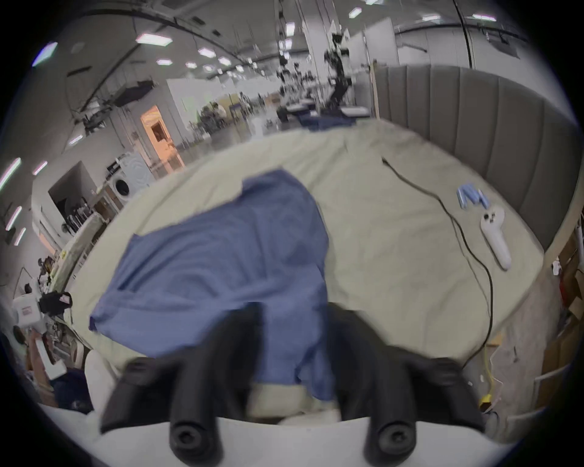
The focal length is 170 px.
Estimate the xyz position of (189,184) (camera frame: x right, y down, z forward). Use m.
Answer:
(-0.481, -0.234, 0.700)

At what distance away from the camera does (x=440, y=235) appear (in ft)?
0.81

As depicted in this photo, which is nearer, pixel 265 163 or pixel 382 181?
pixel 382 181

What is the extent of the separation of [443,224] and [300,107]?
4053 mm

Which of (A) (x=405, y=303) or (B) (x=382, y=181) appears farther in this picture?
(B) (x=382, y=181)

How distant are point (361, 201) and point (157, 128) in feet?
26.66

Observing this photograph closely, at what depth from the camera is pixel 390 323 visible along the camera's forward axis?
182 mm

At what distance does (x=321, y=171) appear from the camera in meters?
0.48

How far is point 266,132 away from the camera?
336.7 cm

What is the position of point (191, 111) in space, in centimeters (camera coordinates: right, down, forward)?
(-391.4, -479.4, 490.4)

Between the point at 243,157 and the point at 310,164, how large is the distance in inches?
15.18

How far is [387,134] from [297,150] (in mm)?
432

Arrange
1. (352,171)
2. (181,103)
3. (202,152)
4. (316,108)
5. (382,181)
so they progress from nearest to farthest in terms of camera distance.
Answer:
(382,181)
(352,171)
(316,108)
(202,152)
(181,103)

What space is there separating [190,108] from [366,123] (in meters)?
7.27

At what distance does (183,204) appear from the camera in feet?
1.81

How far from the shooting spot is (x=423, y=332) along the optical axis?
158 mm

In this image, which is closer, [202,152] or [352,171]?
[352,171]

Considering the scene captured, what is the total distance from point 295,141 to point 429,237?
725 millimetres

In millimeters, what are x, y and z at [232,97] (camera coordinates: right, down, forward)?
(-2243, -5174, 4957)

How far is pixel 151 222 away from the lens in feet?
1.75

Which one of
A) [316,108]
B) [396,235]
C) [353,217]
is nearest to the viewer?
[396,235]

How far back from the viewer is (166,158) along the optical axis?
16.503ft

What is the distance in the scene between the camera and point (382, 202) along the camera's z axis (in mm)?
343
